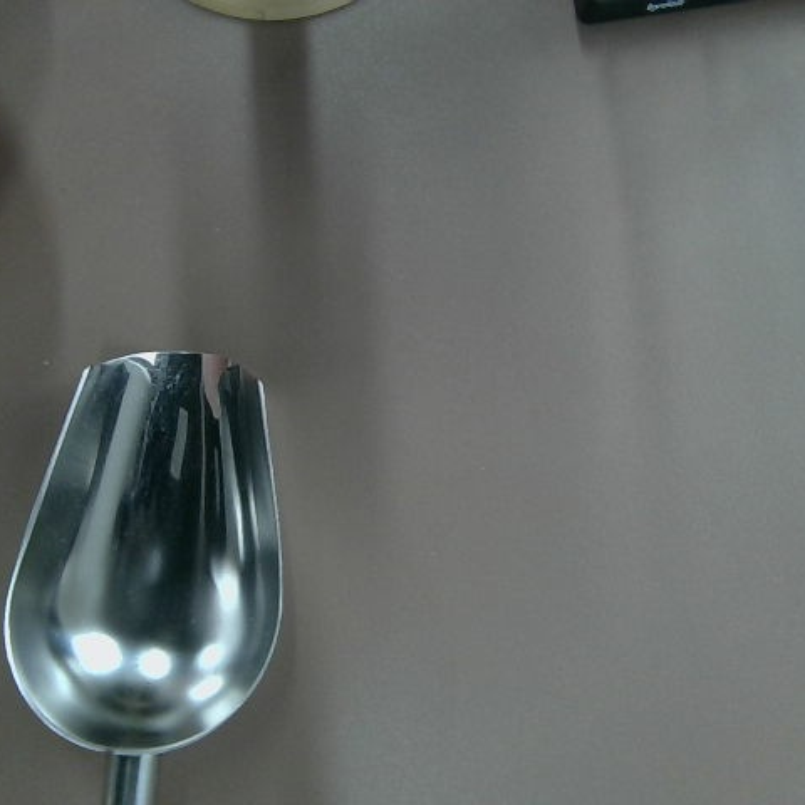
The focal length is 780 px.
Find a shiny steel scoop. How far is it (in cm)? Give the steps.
Location: (146, 596)
Endpoints: (100, 749), (221, 358)
Apparent span = sqrt((221 - 100)**2 + (749 - 358)**2) = 409 px
Physical span ~ 14.6 cm
Distance = focal length * physical span / apparent span = 780 * 14.6 / 409 = 27.8 cm
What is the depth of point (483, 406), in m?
0.315
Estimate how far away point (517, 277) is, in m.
0.318
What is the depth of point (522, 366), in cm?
31.6
